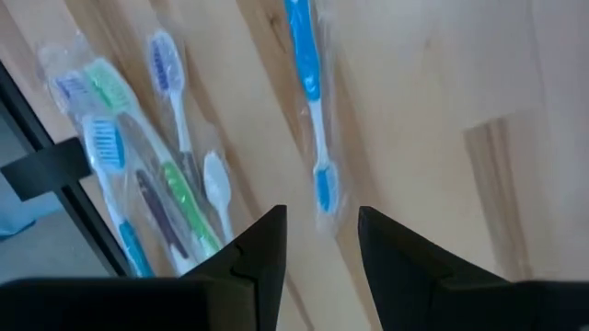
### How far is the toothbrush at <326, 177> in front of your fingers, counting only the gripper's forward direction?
That'd be 67 mm.

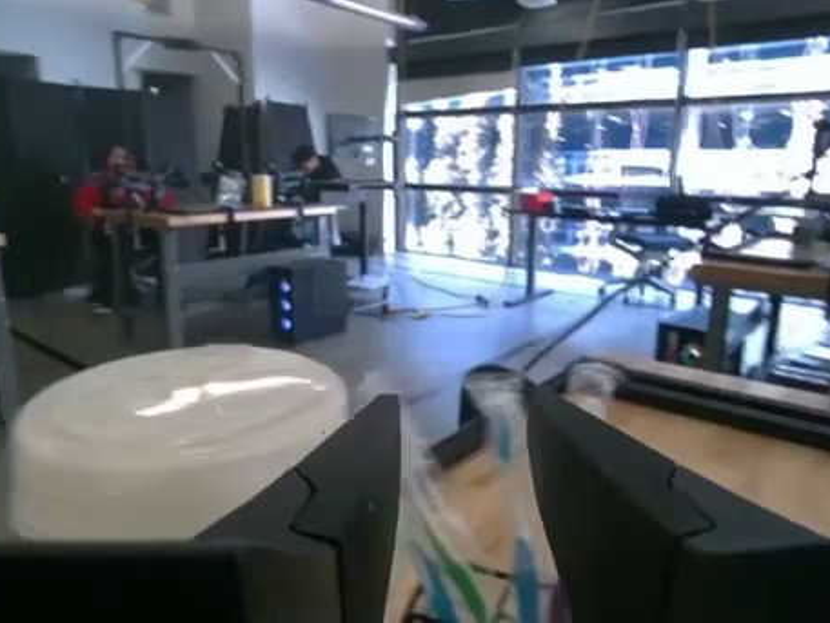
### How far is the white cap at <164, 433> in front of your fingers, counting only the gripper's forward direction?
That'd be 46 mm.

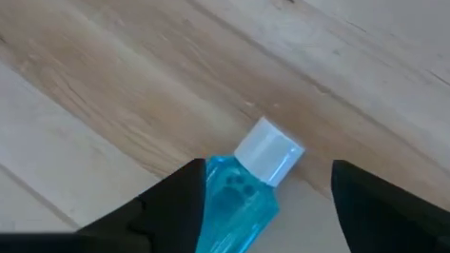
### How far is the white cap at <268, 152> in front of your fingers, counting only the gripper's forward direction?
That'd be 12 mm.

